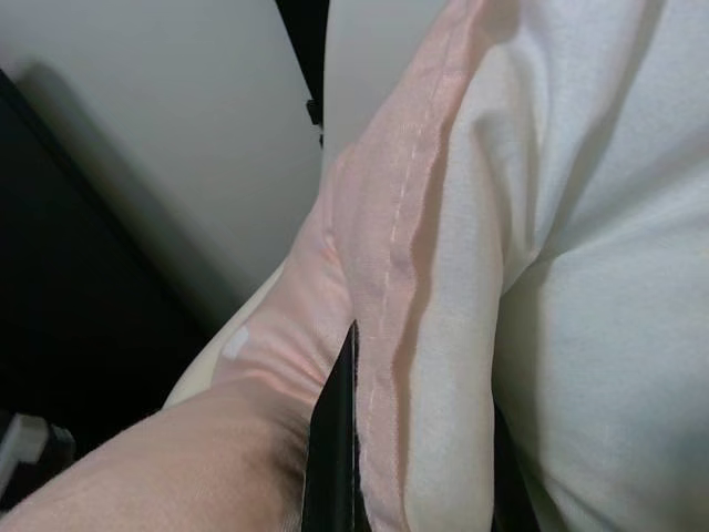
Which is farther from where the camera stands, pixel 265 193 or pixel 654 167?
pixel 265 193

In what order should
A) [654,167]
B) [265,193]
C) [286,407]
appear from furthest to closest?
[265,193], [286,407], [654,167]

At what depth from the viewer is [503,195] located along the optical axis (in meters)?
0.073

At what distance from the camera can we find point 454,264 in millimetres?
66

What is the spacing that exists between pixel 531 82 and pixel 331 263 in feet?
0.237

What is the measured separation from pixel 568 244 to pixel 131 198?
0.946 metres

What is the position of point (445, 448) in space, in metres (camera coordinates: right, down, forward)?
(0.012, 0.025, 0.060)

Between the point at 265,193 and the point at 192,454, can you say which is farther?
the point at 265,193

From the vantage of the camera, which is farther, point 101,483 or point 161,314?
point 161,314

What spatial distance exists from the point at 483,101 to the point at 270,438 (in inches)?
2.84

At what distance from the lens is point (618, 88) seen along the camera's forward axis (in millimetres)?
70

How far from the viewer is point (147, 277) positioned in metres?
0.898

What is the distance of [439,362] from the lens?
64 millimetres

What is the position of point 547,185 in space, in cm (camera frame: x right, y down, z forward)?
(3.2, -1.2, 7.4)

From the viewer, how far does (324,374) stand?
112mm

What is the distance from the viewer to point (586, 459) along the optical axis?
0.074 m

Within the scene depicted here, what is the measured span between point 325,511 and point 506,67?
7.4 cm

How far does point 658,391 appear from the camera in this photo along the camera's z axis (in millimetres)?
71

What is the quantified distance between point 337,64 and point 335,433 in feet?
1.589

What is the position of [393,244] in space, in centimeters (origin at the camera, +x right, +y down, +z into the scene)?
(0.6, -0.2, 6.9)

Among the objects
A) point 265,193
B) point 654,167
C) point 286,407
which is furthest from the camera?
point 265,193

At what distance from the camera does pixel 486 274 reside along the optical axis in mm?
66

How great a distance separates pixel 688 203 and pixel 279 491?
0.261 feet
